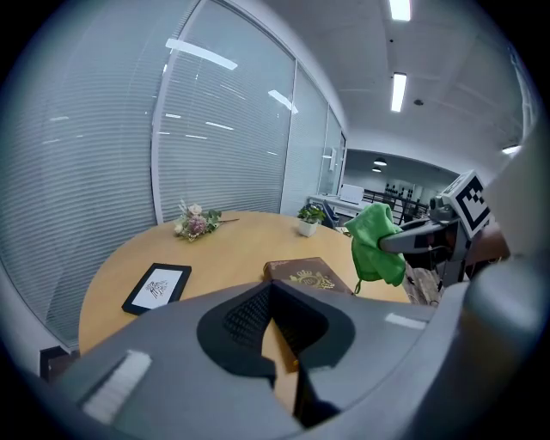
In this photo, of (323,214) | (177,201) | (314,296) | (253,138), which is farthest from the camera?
(253,138)

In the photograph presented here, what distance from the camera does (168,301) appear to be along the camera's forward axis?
0.616 ft

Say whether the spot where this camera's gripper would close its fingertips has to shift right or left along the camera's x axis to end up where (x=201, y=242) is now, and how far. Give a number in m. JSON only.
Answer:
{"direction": "left", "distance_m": 0.265}

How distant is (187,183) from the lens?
62.8cm

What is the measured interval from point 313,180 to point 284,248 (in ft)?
5.736

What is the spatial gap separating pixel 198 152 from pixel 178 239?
1.613ft

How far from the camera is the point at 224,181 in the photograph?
2.666 feet

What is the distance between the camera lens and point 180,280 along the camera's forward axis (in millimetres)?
245

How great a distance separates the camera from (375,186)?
369.1cm

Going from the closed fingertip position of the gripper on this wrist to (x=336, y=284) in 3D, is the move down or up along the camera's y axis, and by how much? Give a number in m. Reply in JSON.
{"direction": "down", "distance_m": 0.089}

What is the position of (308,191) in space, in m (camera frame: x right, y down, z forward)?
(0.535, -0.423, 1.902)

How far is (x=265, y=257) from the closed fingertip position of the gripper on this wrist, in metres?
0.298

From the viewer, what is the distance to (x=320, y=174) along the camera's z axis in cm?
216.2

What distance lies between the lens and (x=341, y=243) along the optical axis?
53.9cm

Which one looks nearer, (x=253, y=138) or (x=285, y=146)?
(x=253, y=138)

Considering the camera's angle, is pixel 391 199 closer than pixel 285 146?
No

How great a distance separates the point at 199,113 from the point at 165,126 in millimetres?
206

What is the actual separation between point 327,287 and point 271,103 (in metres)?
1.295

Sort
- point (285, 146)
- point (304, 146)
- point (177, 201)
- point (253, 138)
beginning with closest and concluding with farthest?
1. point (177, 201)
2. point (253, 138)
3. point (285, 146)
4. point (304, 146)

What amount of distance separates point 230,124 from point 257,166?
14.72 inches

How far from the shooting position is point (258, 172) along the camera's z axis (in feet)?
3.347

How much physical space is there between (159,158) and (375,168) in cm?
525.2

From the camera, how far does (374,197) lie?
145.60 inches

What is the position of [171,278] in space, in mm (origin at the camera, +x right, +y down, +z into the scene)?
(-238, 139, 245)

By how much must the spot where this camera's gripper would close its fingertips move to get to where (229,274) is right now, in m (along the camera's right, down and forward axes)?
(-0.117, 0.089, 0.198)

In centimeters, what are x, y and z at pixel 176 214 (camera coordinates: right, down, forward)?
(-52.8, -2.6, 62.0)

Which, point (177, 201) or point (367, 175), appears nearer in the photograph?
point (177, 201)
